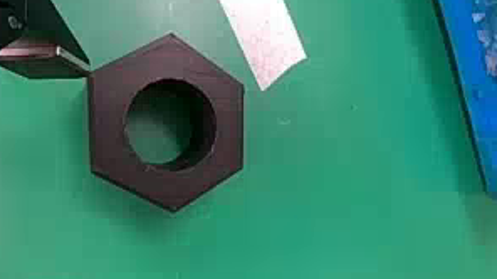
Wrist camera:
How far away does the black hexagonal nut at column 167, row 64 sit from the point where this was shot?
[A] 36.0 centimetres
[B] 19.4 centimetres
[B]
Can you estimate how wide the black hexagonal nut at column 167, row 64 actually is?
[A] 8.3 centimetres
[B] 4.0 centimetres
[A]
